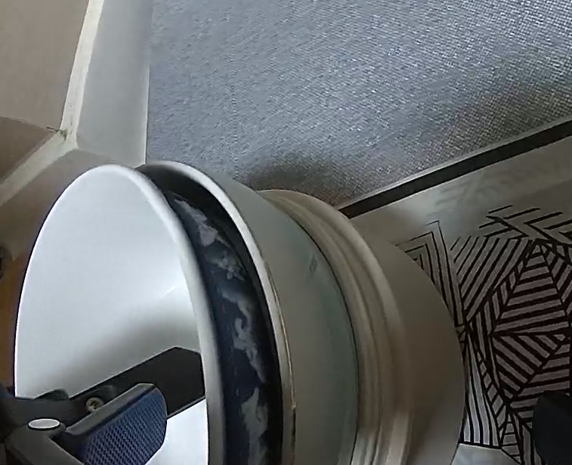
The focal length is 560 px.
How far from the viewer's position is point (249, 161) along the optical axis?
0.259 metres

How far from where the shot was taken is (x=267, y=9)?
27.3 cm

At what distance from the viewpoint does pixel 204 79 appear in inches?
11.60

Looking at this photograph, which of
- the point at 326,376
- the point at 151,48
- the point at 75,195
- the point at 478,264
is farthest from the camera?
the point at 151,48

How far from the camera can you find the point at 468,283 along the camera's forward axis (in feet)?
0.550

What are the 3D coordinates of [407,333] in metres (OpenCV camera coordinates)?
(0.027, 0.023, 0.123)

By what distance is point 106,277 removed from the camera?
6.38 inches

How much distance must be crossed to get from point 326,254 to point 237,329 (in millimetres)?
33

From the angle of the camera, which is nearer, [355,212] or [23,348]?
[23,348]

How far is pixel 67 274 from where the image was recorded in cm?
15.9

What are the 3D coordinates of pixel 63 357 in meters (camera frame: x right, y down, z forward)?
(-0.068, 0.037, 0.160)

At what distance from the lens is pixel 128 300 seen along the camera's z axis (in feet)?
0.543

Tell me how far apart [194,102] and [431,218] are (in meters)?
0.163

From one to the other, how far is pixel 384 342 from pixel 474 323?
5.6 cm

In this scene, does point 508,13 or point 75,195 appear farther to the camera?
point 508,13

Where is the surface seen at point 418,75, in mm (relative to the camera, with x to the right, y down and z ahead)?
(48, -59, 199)

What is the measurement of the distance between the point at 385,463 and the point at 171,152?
0.722 feet

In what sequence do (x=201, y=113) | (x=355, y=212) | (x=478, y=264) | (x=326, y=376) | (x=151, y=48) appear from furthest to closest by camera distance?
(x=151, y=48)
(x=201, y=113)
(x=355, y=212)
(x=478, y=264)
(x=326, y=376)

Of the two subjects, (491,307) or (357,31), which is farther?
(357,31)

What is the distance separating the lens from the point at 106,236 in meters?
0.156

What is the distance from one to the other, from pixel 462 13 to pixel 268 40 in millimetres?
108

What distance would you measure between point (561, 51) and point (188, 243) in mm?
131

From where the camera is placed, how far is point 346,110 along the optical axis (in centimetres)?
22.2
